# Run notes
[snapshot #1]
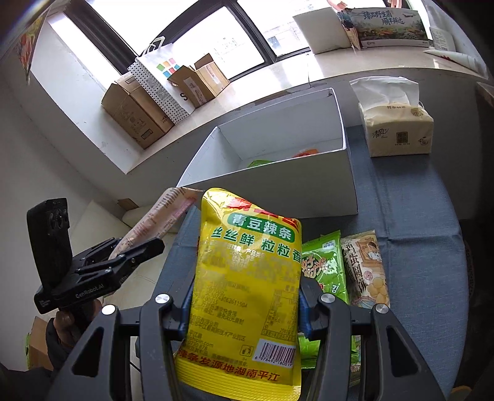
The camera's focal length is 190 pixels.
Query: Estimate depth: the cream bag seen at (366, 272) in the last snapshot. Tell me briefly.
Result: 0.16 metres.
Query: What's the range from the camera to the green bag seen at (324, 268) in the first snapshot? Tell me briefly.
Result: Maybe 0.18 metres.
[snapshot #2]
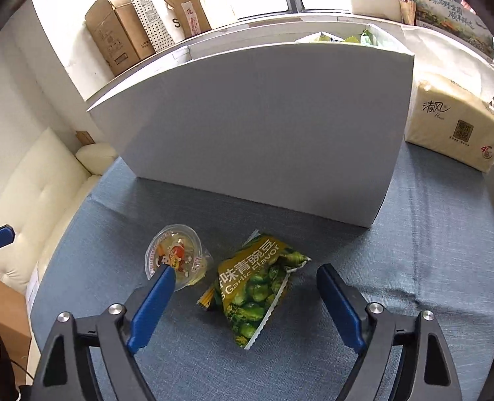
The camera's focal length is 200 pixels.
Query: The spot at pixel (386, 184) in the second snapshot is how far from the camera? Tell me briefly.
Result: About 0.09 metres from the camera.
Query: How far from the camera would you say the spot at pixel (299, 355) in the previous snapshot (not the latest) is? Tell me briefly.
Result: Close to 0.07 metres.
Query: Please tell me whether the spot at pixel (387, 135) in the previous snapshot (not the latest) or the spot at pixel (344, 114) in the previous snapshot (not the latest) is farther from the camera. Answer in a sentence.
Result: I'd go with the spot at pixel (344, 114) in the previous snapshot (not the latest).
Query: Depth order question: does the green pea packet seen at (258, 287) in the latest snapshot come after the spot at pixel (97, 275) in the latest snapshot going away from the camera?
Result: no
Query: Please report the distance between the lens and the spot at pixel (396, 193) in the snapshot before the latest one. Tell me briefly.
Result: Roughly 0.22 metres from the viewpoint.
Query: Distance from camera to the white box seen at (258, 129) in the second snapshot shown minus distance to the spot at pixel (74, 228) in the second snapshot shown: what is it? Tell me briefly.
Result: Estimated -0.13 metres.
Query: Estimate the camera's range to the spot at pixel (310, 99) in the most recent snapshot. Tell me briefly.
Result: Roughly 0.08 metres.
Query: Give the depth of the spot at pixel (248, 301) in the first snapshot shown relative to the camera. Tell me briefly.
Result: Maybe 0.08 metres.
